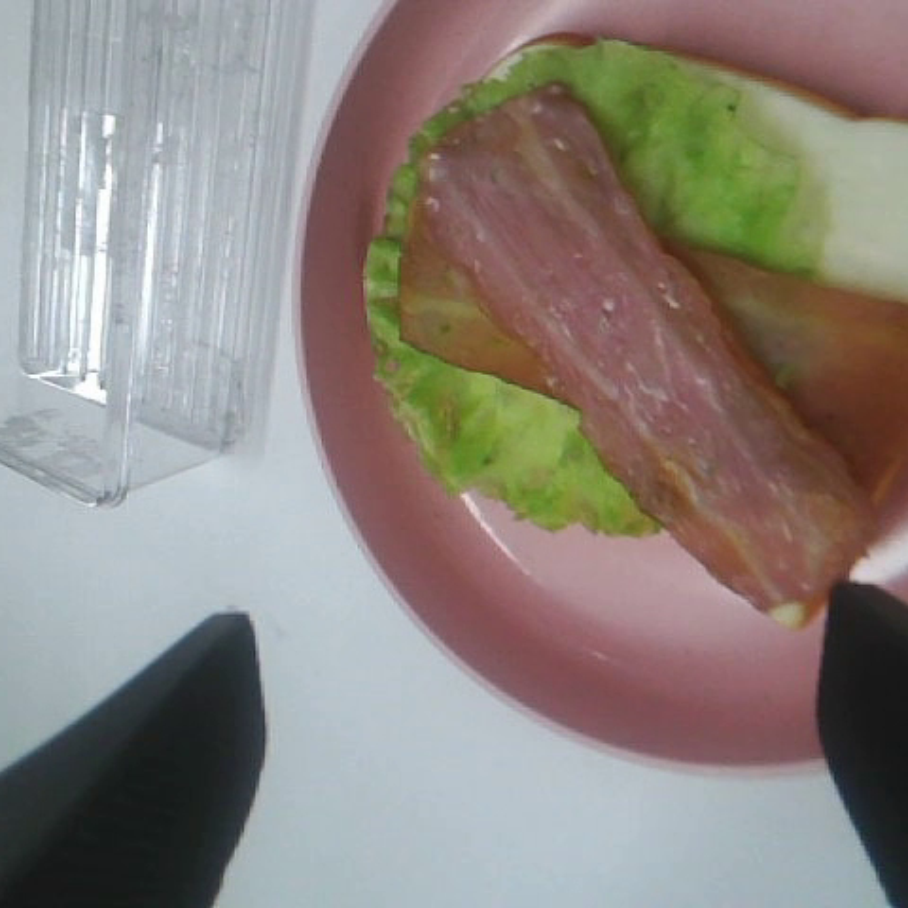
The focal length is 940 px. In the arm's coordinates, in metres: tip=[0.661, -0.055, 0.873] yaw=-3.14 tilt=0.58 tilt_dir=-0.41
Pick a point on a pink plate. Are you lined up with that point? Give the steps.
Pink plate: at (674, 710)
Going straight down, the gripper lands at: (743, 511)
Error right in the picture: about -0.019 m
Error up in the picture: about -0.055 m
Picture right, in the arm's axes = (cos(yaw), sin(yaw)) = (cos(-3.14), sin(-3.14)) = (-1.000, -0.002)
Picture up, in the arm's axes = (-sin(yaw), cos(yaw)) = (0.002, -1.000)
Move = error right * picture right + error up * picture up = -0.019 * (-1.000, -0.002) + (-0.055) * (0.002, -1.000) = (0.019, 0.055) m
Goal = tip + move = (0.661, -0.055) + (0.019, 0.055) = (0.680, 0.000) m
Distance to move = sqrt(0.019^2 + 0.055^2) = 0.058 m
Lined up (within 0.02 m)? 0.058 >= 0.02, so no
